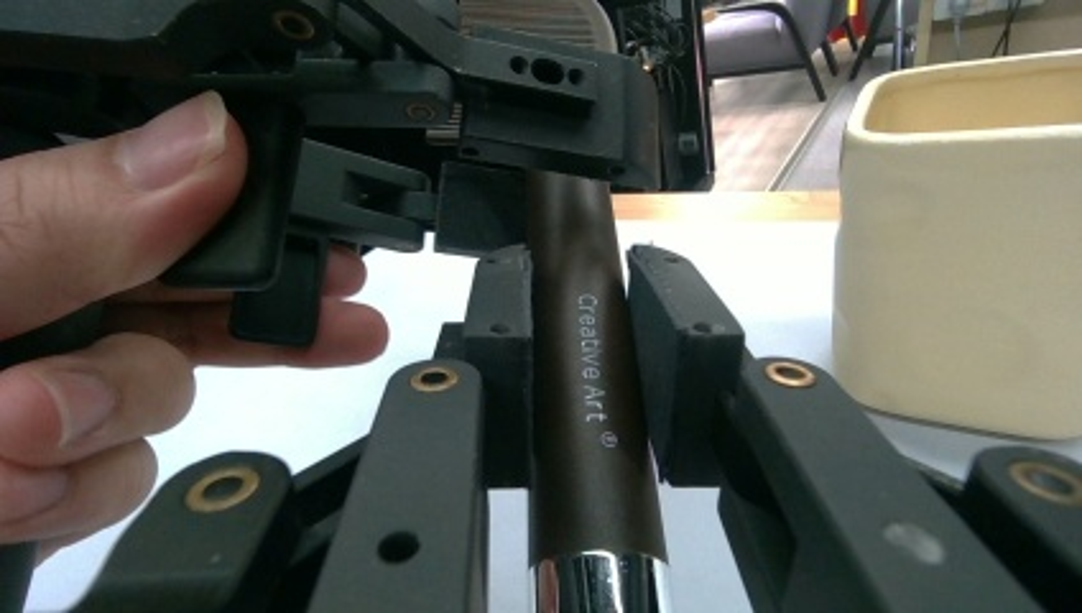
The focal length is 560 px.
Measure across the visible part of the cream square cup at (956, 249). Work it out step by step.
Real size ~ 13.2 cm
Edges: (956, 65), (956, 425)
Size in the image = 425 - 65 = 360 px
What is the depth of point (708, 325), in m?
0.075
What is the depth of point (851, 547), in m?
0.046
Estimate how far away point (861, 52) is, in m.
2.731
